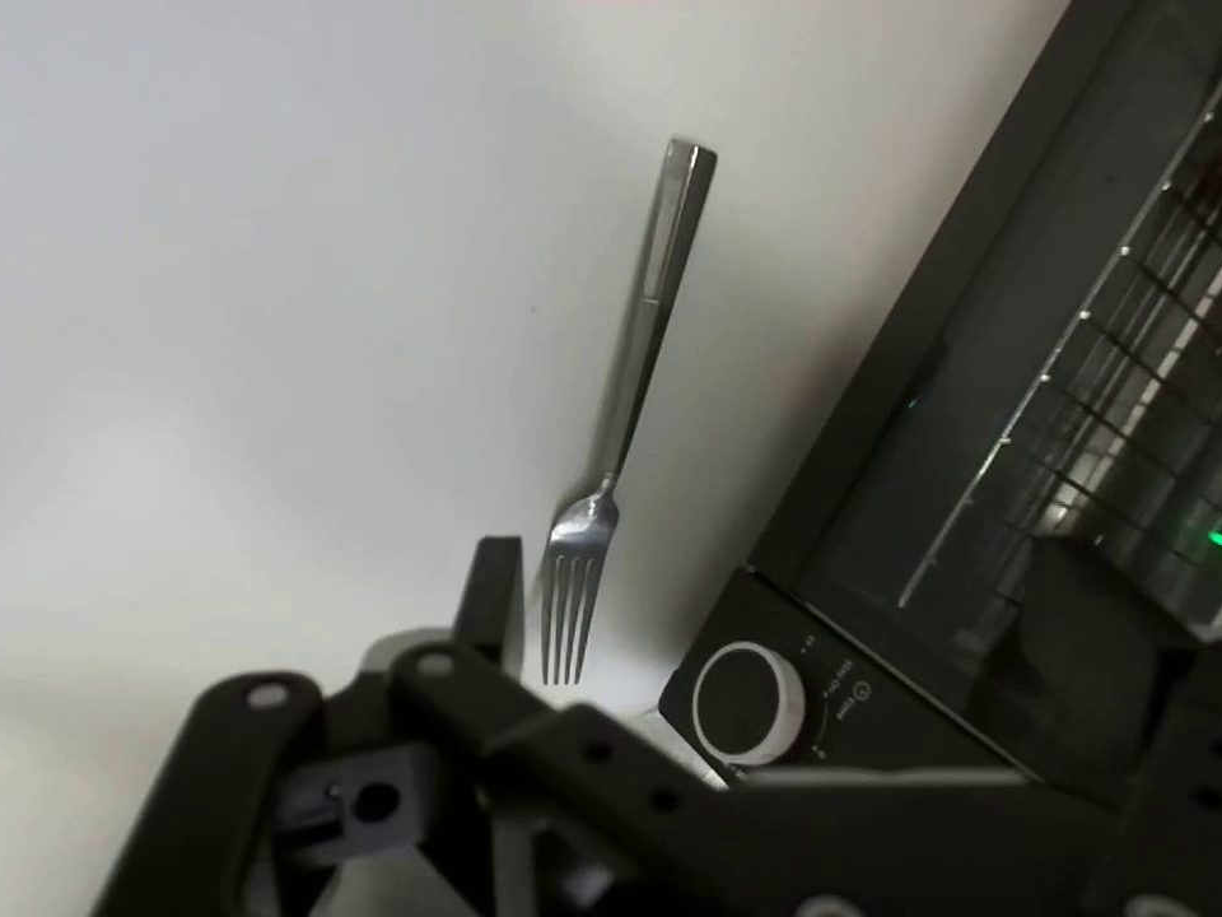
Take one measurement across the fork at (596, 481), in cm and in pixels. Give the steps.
True size ≈ 21.5 cm
Opposite edges: (545, 679), (686, 141)
Size in the image = √((686 - 545)² + (679 - 141)²) = 556 px
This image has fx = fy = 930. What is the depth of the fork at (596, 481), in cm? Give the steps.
Depth = focal length · true size / size in the image = 930 · 21.5 / 556 = 36.0 cm
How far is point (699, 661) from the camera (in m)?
0.37
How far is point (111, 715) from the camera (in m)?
0.32
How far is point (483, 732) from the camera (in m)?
0.10
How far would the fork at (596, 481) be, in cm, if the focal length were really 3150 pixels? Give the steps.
Depth = focal length · true size / size in the image = 3150 · 21.5 / 556 = 121.8 cm
